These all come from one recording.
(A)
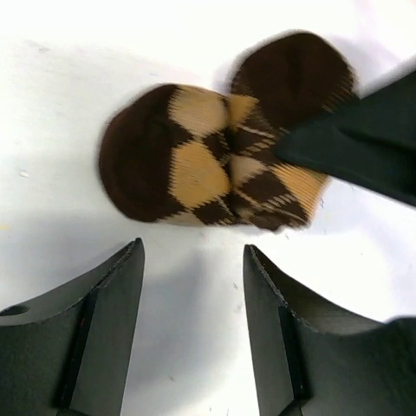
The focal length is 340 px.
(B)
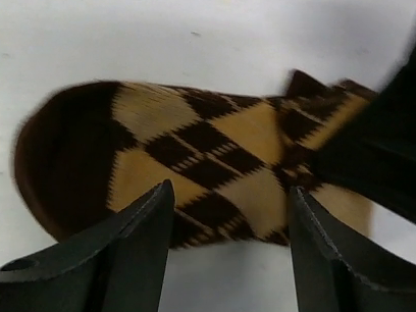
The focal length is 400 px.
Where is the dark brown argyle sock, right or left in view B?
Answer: Left
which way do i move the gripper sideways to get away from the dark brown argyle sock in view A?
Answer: Left
